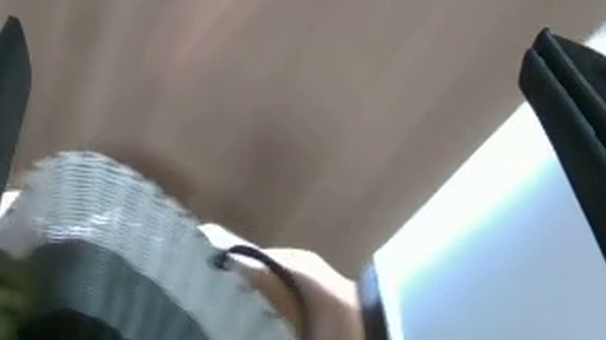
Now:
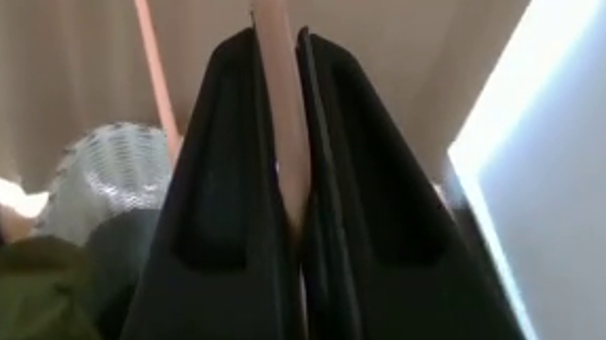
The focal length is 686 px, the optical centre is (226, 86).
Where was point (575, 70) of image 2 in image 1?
[516, 208]
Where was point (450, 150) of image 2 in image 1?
[377, 253]
